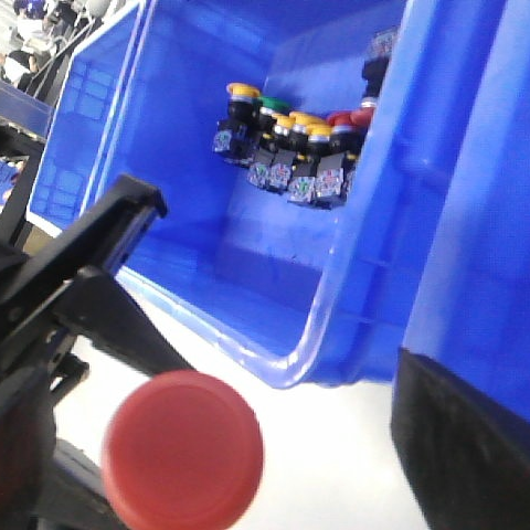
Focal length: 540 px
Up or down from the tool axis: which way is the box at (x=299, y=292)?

down

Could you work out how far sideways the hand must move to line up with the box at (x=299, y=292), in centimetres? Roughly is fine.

right 8

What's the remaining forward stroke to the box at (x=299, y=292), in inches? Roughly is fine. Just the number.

14

